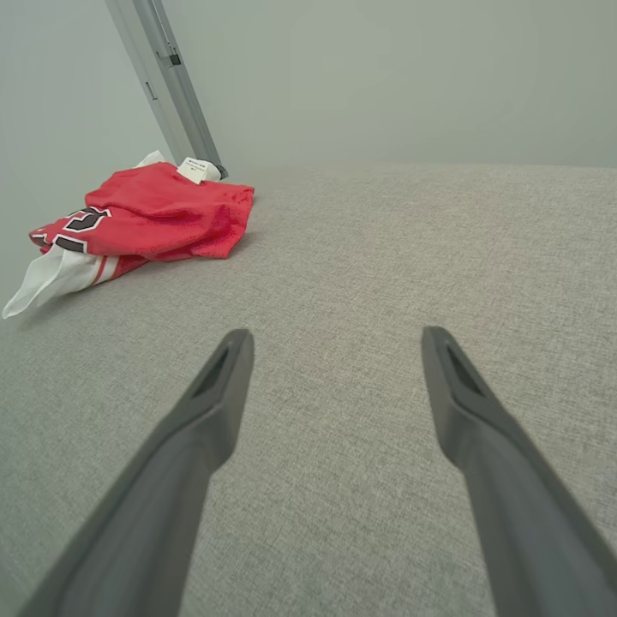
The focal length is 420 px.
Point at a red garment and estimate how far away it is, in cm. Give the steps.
Location: (156, 217)
Edges: (33, 239), (252, 199)
Span in the image = √((252 - 33)² + (239 - 199)²) = 223 px
True span ≈ 21.2 cm
Distance = focal length · true span / span in the image = 420 · 21.2 / 223 = 39.9 cm
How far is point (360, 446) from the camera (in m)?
0.200
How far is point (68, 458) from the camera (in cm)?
25.5
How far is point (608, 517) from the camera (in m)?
0.150
